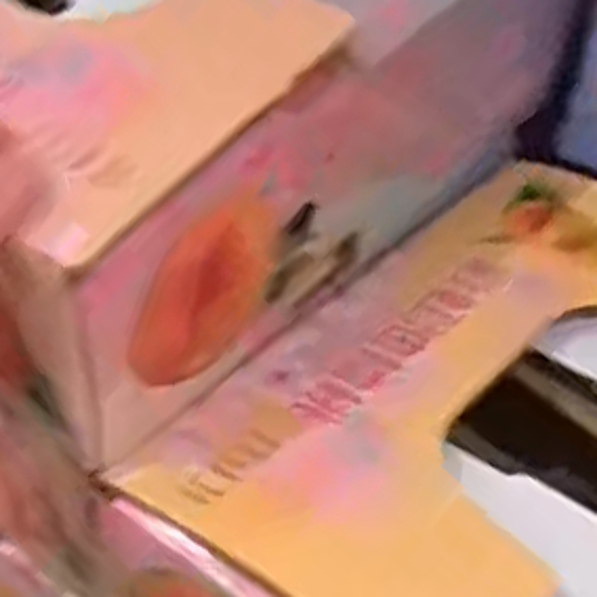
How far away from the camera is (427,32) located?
1.412ft

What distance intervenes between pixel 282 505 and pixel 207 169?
10.2 centimetres

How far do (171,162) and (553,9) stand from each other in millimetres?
216

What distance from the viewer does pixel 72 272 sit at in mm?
330

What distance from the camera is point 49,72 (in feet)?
1.259

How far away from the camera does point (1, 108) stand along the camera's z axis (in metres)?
0.365

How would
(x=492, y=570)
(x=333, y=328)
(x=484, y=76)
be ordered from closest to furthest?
(x=492, y=570), (x=333, y=328), (x=484, y=76)

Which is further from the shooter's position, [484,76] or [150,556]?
[484,76]

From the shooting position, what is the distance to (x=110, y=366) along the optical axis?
36.5 cm

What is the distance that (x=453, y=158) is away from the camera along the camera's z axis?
503 mm

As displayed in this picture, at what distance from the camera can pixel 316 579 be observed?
0.346 metres

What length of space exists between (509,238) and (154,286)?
176 millimetres

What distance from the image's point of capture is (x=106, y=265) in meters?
0.339

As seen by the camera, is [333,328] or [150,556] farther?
[333,328]

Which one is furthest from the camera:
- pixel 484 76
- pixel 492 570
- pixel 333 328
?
pixel 484 76

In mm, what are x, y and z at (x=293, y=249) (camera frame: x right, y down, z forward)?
(-2, -17, 417)

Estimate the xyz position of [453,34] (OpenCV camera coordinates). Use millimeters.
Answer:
(54, -93, 448)

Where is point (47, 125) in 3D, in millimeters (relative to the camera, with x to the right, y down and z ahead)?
(-75, -52, 362)

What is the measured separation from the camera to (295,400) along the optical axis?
407 millimetres

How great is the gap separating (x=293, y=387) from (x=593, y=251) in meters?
0.134

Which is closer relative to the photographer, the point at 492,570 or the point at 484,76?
the point at 492,570

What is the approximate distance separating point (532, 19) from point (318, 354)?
6.50 inches

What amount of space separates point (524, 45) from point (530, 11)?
1.4 cm
